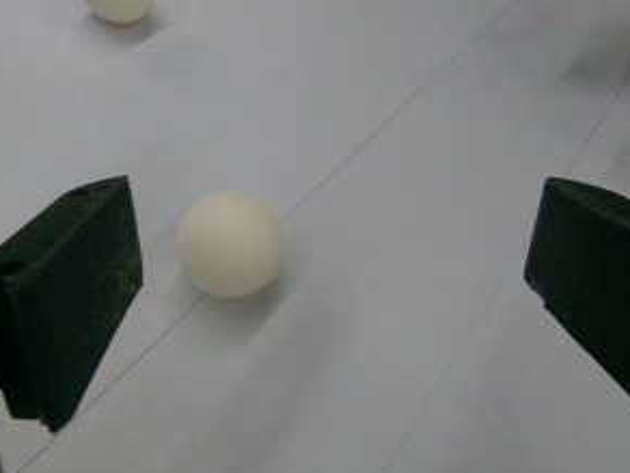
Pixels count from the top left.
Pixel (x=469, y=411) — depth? About 0.177 m.
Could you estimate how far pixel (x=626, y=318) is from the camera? About 0.077 m.
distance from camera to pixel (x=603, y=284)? About 0.081 m.
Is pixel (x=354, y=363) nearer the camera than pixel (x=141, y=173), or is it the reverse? Pixel (x=354, y=363).
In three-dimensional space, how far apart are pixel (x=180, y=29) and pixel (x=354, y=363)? About 0.213 m.
